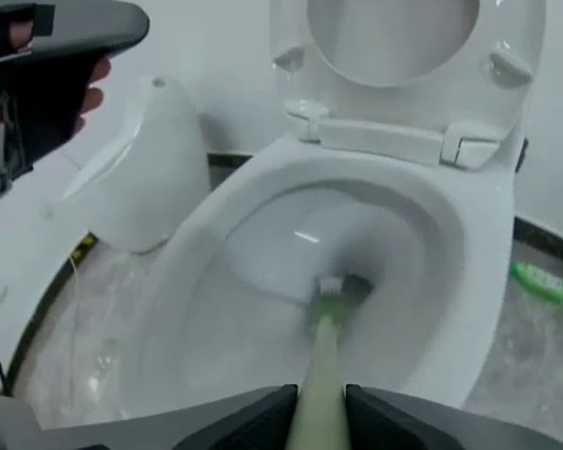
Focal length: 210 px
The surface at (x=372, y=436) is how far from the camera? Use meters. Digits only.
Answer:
0.054
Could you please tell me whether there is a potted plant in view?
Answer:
No, there is no potted plant in view.
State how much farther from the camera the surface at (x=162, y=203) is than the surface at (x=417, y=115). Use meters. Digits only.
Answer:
0.678
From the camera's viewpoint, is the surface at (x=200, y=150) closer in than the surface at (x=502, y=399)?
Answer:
no
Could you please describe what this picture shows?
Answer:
A gripper holds a pale green handle whose end reaches down into a white toilet with its seat raised, while part of a hand and a dark device appear at the upper left.
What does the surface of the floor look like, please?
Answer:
The floor is grey with a mottled, slightly shiny surface.
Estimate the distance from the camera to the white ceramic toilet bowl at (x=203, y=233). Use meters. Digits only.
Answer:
0.287
